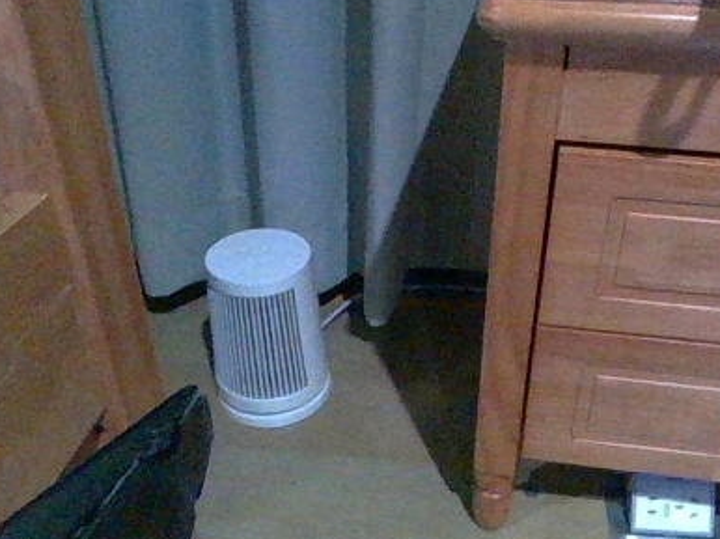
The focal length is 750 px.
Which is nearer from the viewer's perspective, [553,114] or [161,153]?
[553,114]

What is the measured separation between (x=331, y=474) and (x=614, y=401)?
0.340 m

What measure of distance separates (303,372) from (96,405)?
34.3 cm

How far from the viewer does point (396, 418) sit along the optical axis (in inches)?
33.09

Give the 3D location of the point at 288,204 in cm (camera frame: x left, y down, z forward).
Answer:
(7.9, -7.3, 84.8)

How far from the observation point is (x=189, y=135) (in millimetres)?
848

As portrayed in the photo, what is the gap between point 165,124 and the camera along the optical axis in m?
0.818

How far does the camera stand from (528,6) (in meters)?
0.401

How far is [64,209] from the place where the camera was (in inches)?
18.29

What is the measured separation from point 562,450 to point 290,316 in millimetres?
334

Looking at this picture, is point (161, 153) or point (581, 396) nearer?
point (581, 396)

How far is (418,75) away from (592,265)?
1.201 feet

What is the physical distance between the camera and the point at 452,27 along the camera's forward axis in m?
0.775

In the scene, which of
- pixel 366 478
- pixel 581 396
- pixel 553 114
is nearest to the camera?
pixel 553 114

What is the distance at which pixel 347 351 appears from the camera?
3.096 feet

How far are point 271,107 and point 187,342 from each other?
335mm

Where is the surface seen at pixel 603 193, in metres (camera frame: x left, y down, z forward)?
(-0.154, -0.048, 0.458)

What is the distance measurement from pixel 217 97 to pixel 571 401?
52.6cm

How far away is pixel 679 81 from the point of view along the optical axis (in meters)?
0.411

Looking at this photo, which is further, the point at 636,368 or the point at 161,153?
the point at 161,153

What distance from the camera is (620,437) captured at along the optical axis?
1.852 ft

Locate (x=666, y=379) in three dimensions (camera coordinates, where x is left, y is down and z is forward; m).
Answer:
(-0.224, 0.080, 0.523)

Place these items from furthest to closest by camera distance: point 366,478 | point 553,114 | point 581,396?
point 366,478 > point 581,396 > point 553,114
